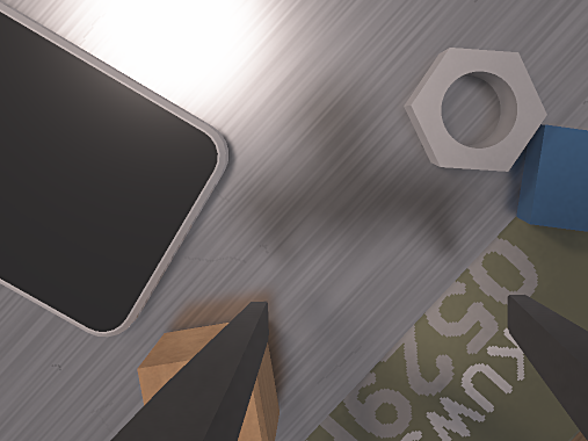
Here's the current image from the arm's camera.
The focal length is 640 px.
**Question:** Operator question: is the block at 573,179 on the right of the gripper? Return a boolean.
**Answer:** true

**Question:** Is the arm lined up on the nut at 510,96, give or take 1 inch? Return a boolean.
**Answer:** false

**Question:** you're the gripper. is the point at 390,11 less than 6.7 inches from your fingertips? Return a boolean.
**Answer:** true

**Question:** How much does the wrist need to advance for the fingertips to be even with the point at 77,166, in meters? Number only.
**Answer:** 0.029

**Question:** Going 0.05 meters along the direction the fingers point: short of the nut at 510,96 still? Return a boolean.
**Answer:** false

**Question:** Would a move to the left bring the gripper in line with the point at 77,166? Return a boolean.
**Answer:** true

